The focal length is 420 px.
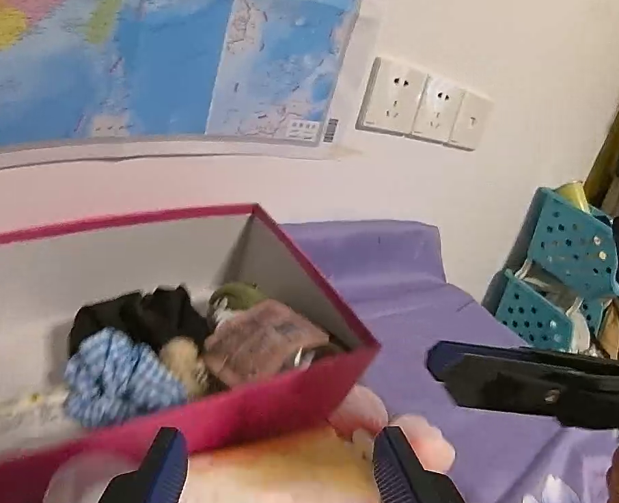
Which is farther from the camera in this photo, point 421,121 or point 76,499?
point 421,121

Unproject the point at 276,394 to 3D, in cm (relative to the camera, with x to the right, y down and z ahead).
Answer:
(-1.8, 8.0, 22.6)

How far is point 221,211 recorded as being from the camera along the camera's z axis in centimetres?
35.1

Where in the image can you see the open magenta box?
[152,423]

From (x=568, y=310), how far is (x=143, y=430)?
2.940 ft

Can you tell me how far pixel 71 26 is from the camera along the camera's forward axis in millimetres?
247

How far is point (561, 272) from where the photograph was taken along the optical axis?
2.682 ft

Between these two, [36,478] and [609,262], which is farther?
[609,262]

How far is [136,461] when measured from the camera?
0.596 feet

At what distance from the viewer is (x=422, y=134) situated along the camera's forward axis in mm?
524

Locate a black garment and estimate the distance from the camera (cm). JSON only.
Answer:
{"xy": [141, 312], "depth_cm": 25.6}

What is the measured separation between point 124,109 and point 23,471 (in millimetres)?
277

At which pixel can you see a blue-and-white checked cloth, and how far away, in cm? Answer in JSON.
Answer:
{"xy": [121, 381], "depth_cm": 21.8}

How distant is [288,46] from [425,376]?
0.347 meters

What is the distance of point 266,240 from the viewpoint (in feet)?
1.197

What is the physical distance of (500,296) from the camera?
94.1 cm

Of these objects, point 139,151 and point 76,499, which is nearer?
point 76,499

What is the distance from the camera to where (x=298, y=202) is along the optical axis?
47.8 centimetres

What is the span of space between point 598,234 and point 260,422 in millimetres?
817

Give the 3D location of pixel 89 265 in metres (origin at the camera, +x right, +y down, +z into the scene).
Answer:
(-0.171, 0.006, 0.300)
